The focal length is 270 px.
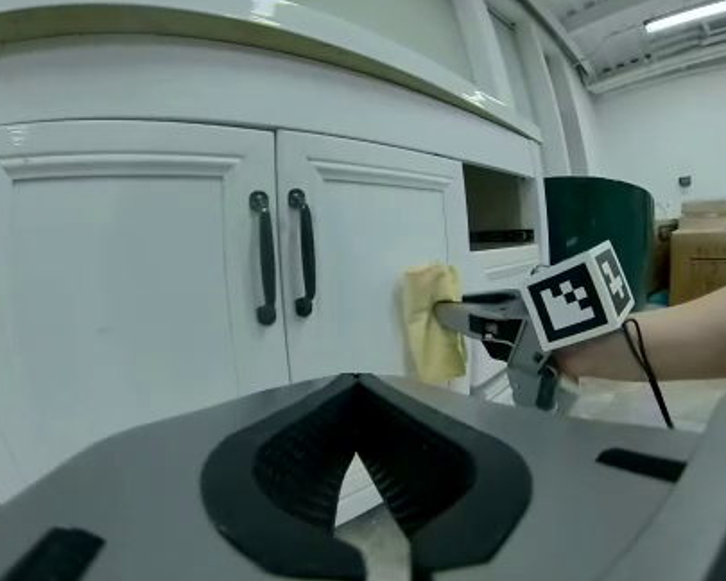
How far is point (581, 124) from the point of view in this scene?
2.34 metres

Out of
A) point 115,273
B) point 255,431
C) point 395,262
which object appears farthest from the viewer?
point 395,262

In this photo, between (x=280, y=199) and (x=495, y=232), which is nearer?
(x=280, y=199)

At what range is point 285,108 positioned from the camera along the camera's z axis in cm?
22.7

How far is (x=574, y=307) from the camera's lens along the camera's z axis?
0.623 feet

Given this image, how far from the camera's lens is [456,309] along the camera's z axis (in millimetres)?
303

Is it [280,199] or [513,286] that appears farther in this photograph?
[513,286]

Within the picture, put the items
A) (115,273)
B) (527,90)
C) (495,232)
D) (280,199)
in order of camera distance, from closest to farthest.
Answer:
(115,273) < (280,199) < (495,232) < (527,90)

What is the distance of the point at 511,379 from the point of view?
0.840ft

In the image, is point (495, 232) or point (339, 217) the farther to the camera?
point (495, 232)

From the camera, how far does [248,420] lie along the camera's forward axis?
0.08m

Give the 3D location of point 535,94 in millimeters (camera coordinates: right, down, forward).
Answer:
(1684, -1789, 1906)

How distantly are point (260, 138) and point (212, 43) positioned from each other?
0.12 meters

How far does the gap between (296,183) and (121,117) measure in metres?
0.17

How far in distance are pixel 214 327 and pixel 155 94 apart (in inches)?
8.55

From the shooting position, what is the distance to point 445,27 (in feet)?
4.13

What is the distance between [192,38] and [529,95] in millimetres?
2927

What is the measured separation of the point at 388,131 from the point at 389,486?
341 mm

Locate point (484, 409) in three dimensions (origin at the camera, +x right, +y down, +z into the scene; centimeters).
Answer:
(4.0, 4.0, 8.4)

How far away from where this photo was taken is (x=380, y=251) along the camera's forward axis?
1.033 ft

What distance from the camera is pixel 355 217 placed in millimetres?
292

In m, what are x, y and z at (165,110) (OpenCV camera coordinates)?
(-0.174, -0.151, 0.169)

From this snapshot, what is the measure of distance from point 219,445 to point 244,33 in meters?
0.32
